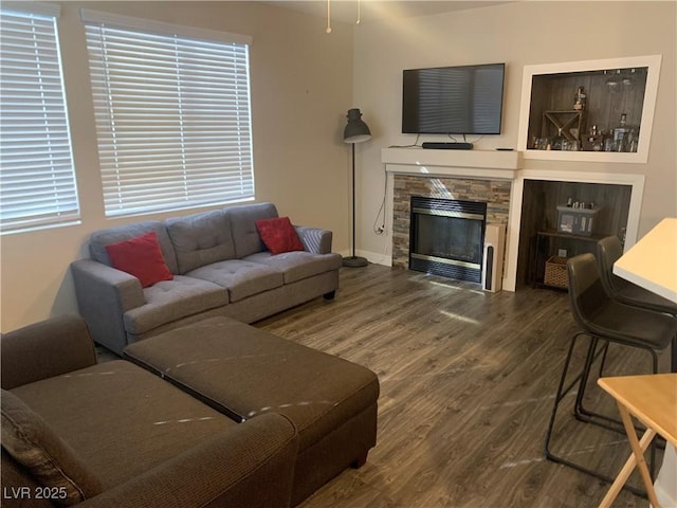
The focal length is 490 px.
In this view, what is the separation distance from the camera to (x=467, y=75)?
4691mm

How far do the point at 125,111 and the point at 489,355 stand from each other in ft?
10.6

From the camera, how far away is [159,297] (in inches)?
130

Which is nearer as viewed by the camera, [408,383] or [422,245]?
[408,383]

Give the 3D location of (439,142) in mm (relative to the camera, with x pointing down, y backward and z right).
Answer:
(-1143, -5066, 1035)

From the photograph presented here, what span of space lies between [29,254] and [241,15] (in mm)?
2665

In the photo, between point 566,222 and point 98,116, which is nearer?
point 98,116

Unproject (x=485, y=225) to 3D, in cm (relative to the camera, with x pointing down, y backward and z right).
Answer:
(-28, -493, 146)

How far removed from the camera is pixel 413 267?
5.54m

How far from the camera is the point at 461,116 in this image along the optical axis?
15.8 ft

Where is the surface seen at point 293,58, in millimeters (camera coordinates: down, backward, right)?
(-1939, -4914, -447)

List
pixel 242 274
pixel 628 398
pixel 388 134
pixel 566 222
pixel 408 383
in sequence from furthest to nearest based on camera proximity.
1. pixel 388 134
2. pixel 566 222
3. pixel 242 274
4. pixel 408 383
5. pixel 628 398

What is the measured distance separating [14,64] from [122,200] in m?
1.13

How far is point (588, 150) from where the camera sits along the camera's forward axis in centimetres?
434

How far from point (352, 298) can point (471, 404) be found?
6.32 feet

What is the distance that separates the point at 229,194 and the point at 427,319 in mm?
2157

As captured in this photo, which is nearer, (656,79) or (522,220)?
(656,79)

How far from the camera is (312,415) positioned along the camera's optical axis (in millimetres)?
1927

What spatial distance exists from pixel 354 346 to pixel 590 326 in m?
1.75

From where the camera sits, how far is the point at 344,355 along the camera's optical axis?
3473 millimetres

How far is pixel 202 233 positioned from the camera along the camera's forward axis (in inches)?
162

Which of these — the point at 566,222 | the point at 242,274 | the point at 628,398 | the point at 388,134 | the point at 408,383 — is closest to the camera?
the point at 628,398

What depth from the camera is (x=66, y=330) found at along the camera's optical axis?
2.25 metres
